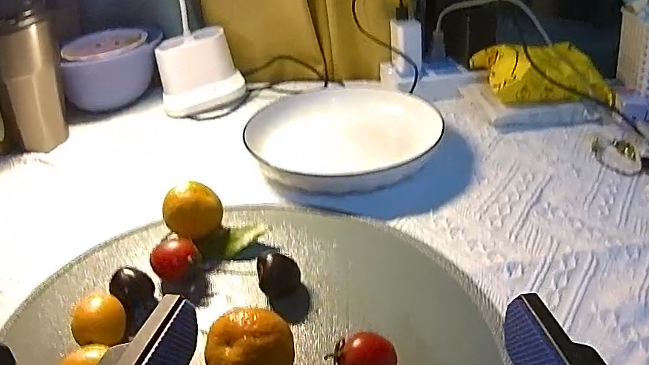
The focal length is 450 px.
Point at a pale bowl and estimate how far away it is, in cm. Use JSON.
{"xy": [109, 69], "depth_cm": 47.1}
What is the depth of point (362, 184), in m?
0.337
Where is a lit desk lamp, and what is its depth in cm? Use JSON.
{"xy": [199, 77], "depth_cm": 53.1}
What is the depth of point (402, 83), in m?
0.503
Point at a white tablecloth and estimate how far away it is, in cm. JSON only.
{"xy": [540, 223], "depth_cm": 31.2}
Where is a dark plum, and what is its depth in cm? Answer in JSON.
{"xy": [278, 273], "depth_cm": 25.4}
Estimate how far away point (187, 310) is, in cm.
10.8
